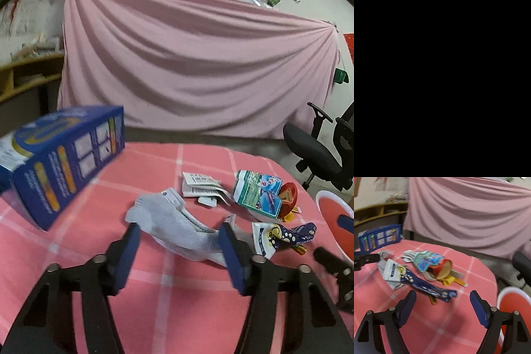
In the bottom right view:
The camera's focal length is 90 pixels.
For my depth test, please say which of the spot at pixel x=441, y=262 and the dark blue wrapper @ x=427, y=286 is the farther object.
The spot at pixel x=441, y=262, it's more distant.
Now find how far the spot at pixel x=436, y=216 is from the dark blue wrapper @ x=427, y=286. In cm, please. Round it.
It comes to 101 cm.
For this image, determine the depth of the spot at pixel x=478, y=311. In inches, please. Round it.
Maybe 3 in.
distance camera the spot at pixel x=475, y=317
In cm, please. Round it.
That's 14 cm.
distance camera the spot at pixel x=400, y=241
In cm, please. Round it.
35 cm.
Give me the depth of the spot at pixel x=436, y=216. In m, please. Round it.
The depth is 0.93 m.
